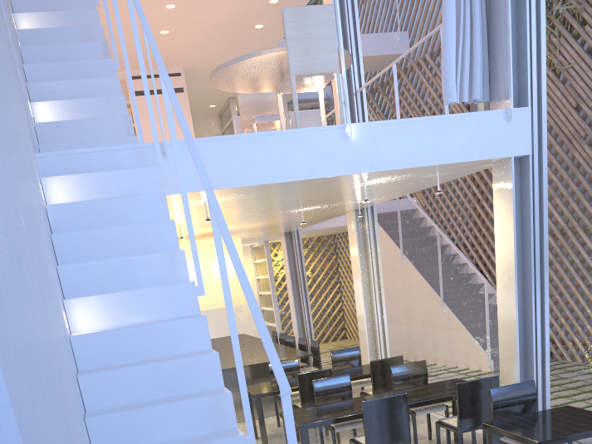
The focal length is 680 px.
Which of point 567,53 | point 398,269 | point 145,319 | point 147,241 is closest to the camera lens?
point 145,319

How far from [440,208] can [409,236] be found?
0.41 m

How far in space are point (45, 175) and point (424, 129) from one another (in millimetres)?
1363

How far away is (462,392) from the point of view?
274 centimetres

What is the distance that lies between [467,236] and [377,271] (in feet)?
6.25

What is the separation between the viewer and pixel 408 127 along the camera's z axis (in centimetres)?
288

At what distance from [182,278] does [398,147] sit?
3.55 feet

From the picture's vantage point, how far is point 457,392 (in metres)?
2.74

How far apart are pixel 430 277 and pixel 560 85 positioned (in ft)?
5.41

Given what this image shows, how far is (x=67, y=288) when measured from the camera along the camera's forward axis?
208cm

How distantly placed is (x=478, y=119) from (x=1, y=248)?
7.54 ft

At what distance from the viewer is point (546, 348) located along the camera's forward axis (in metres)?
2.98

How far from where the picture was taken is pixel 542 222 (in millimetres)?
3015

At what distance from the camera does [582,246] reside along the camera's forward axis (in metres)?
5.08

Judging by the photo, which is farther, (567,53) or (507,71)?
(567,53)

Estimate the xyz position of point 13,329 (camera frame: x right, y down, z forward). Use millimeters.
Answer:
(-342, 123, 858)

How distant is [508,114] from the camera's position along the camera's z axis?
2.99m

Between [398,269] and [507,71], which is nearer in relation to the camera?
[507,71]

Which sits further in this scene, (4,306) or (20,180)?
(20,180)

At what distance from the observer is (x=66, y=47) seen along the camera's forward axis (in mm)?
3513

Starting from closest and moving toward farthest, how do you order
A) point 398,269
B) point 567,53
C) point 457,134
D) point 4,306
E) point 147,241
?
point 4,306 → point 147,241 → point 457,134 → point 567,53 → point 398,269

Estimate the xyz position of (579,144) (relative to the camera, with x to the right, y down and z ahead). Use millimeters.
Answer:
(1894, -475, 5137)

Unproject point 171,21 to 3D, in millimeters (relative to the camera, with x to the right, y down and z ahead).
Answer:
(-818, -1207, 5505)
